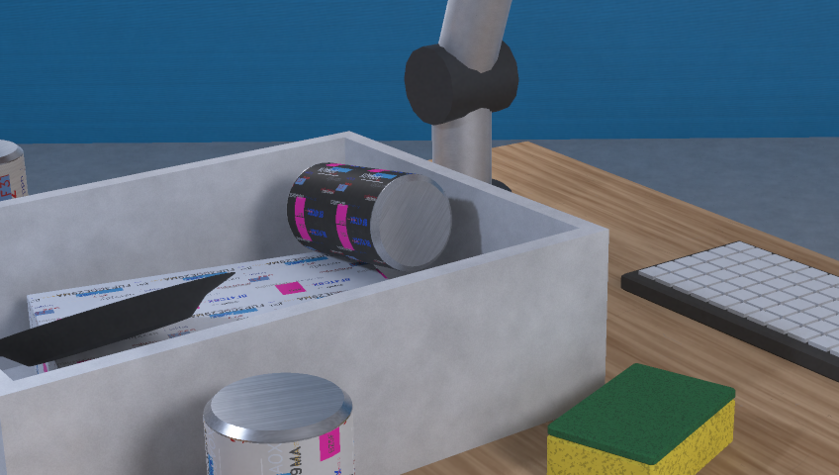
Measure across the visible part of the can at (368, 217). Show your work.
Physical span ≈ 6.5 cm
Opposite edges: (361, 262), (376, 168)
Span in the image = √((376 - 361)² + (262 - 168)²) = 95 px
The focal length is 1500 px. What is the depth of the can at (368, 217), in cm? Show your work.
Distance from the camera = focal length · physical span / span in the image = 1500 · 6.5 / 95 = 102.6 cm
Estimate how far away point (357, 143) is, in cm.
115.0
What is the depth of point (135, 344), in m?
0.94
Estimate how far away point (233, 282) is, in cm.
104.1
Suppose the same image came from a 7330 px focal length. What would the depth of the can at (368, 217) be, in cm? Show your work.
Distance from the camera = focal length · physical span / span in the image = 7330 · 6.5 / 95 = 501.5 cm
